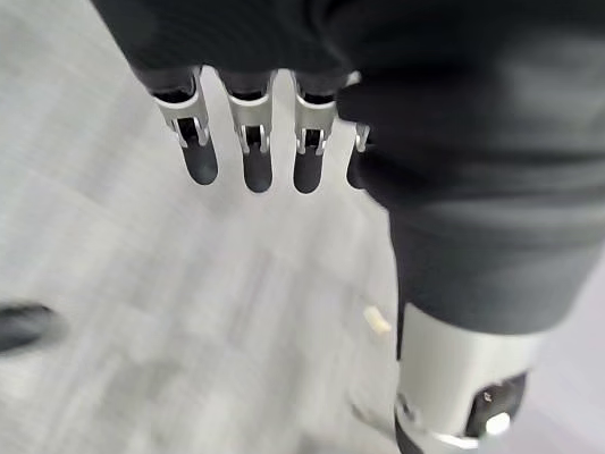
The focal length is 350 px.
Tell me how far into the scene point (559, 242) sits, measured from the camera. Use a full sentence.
The estimated depth of point (559, 242) from the camera is 4.2 inches.
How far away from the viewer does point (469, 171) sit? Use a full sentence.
The range from the camera to point (469, 171) is 3.9 inches.
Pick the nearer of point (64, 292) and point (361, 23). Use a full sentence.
In this photo, of point (64, 292) and point (361, 23), the one closer to the camera is point (361, 23).
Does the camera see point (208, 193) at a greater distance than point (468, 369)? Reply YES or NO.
YES.
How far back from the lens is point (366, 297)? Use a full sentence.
In camera coordinates, point (366, 297) has a depth of 34.8 inches.
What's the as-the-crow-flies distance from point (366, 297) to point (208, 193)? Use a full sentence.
Between point (366, 297) and point (208, 193), the distance is 18.4 inches.
